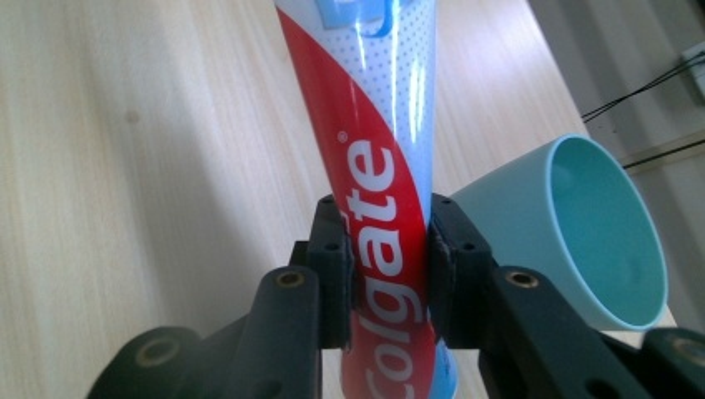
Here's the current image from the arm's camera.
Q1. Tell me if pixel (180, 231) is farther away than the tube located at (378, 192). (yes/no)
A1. Yes.

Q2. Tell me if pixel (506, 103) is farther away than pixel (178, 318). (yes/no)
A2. Yes.

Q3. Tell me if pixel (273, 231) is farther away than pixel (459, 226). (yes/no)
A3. Yes.

